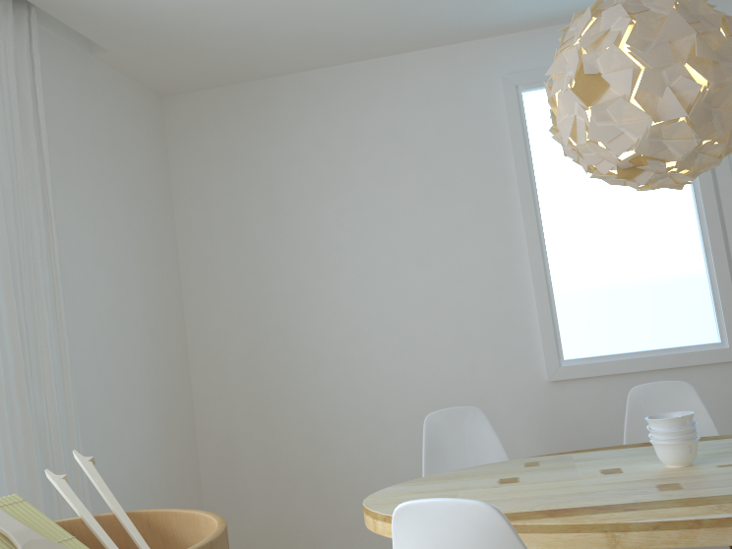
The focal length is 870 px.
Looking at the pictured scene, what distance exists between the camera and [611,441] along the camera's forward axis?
4.38 meters

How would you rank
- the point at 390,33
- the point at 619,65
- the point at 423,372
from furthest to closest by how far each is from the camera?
the point at 423,372 → the point at 390,33 → the point at 619,65

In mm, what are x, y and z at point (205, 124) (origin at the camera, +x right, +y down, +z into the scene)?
(-901, -840, 4810)

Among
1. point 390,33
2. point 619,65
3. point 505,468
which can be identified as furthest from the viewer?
point 390,33

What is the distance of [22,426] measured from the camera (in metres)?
2.94

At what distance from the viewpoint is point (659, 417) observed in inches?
114

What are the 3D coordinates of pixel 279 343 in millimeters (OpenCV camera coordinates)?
(-462, 369, 4690)

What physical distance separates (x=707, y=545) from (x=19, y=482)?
2096mm

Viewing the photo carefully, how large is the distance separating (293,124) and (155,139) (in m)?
0.76

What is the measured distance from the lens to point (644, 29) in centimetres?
247

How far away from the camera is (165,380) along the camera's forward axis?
444cm

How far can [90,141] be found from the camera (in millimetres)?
3913

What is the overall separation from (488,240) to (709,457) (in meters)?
1.86

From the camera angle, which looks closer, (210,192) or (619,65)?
(619,65)

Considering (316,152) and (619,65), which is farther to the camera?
(316,152)

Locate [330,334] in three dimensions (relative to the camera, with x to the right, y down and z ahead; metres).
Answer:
(-0.19, 0.31, 4.65)

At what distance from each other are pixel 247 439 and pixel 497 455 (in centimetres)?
156

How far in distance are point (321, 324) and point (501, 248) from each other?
103 centimetres

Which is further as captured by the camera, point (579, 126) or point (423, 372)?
point (423, 372)

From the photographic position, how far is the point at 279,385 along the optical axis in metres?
4.68

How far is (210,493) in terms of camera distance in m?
4.73

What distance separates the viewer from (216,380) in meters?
4.74

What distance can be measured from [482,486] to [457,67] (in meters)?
2.46
